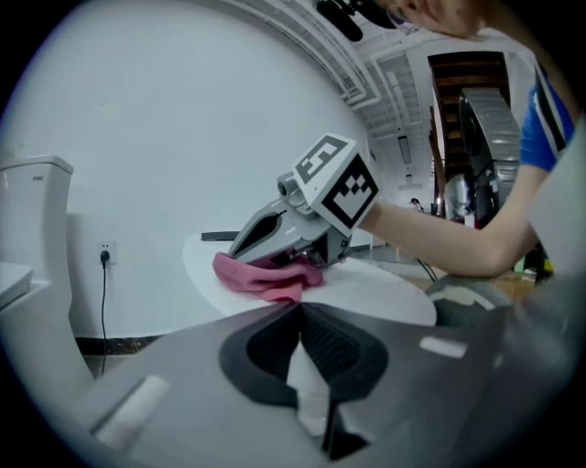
Report the depth value at point column 204, row 164. Use centimeters. Return JSON.
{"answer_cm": 50.9}
What is the distance between the camera and point column 326, row 118 (centimeters)? Return JSON.
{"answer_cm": 118.5}
How far into the scene is point column 396, row 119, counting from the camera (centimeters)? Return JSON.
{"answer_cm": 185.5}
Is point column 377, row 128 nearer to the point the photo was taken from than point column 390, row 196? Return JSON.
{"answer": true}
Let me know the depth of point column 188, row 205. Use centimeters. Return JSON.
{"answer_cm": 47.8}
Estimate the distance from the camera to point column 309, row 231. Use centimeters. Return JSON.
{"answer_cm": 13.1}
